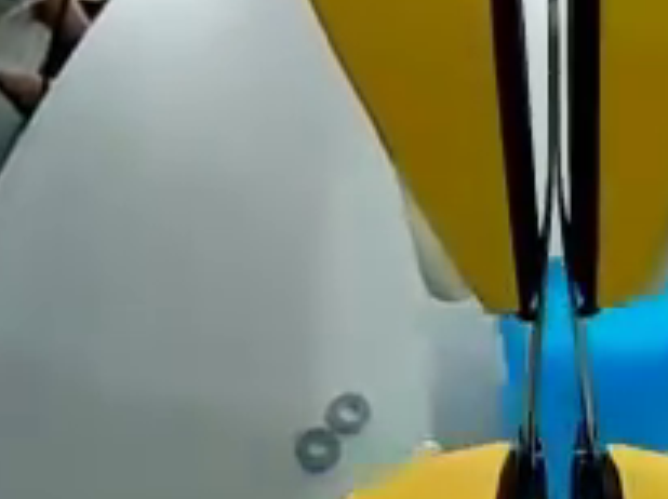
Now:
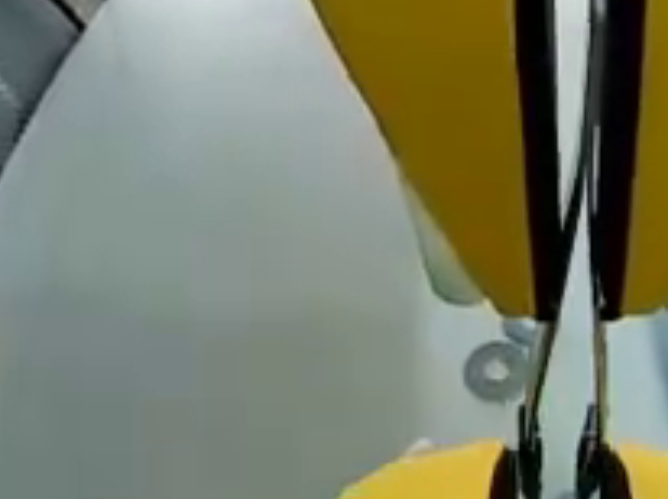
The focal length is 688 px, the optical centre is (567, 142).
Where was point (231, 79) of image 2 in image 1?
[152, 179]
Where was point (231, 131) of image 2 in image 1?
[150, 227]
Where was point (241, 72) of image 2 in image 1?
[160, 174]
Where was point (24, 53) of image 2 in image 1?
out of view
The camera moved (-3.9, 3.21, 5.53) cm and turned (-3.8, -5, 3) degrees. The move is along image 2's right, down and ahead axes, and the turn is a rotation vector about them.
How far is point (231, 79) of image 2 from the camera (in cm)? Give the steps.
Same point in image 1: (152, 179)
Lens distortion: too large to triangulate
Depth by eye ~ 24.1 cm
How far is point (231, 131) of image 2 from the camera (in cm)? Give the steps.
Same point in image 1: (150, 227)
Lens distortion: too large to triangulate
Depth by eye ~ 22.0 cm
